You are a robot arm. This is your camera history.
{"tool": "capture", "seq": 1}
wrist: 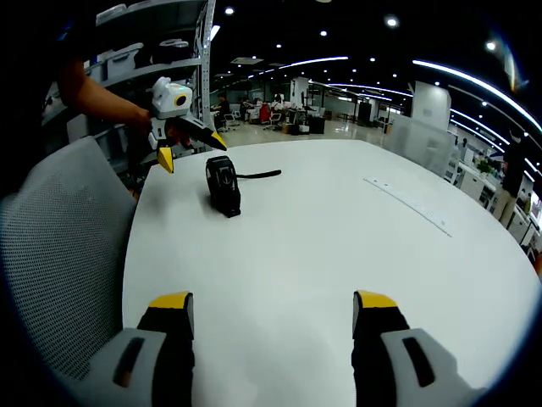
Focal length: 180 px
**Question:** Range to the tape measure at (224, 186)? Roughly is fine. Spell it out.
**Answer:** Twenty-nine centimetres.

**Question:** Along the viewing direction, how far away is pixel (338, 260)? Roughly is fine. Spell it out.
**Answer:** Twenty-three centimetres.

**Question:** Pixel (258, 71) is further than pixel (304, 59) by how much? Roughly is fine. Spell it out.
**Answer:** Eighty-two centimetres.

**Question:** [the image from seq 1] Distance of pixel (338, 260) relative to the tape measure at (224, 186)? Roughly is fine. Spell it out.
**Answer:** Twenty-one centimetres.

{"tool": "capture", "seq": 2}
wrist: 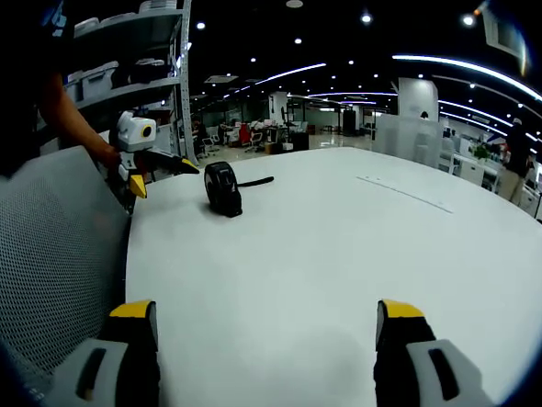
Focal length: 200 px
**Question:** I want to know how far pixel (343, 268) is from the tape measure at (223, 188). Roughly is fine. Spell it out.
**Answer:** Twenty-three centimetres.

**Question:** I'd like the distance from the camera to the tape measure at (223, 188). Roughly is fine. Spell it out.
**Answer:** Thirty-three centimetres.

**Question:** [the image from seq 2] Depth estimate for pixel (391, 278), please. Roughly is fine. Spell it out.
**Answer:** Eighteen centimetres.

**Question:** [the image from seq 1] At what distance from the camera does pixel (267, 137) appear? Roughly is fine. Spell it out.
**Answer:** Four hundred two centimetres.

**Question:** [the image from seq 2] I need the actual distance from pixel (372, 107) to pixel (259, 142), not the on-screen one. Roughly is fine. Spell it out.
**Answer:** Four hundred seven centimetres.

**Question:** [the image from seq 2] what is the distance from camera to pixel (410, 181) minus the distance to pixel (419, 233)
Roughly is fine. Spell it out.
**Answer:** Twenty-five centimetres.

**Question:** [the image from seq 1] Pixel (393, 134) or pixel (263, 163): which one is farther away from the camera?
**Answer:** Pixel (393, 134).

